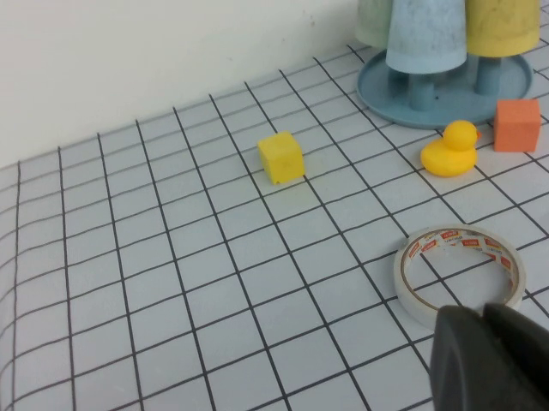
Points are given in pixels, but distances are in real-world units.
### Length of the straight line joining the spot at column 537, row 14 and the spot at column 357, row 99? Roughly is fine.
Around 19 centimeters, point to point.

### At what distance from the camera does the tape roll at column 460, row 271 appear? Roughly is fine.
Estimated at 41 centimeters.

### Depth of the spot at column 183, row 282 from the viewer? Roughly is fine.
Around 44 centimeters.

### From where this photo was taken, how far away is the spot at column 357, row 99? Roughly is fine.
Around 60 centimeters.

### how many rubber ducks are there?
just one

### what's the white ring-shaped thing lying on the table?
it's a roll of tape.

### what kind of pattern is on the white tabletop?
a grid of black lines

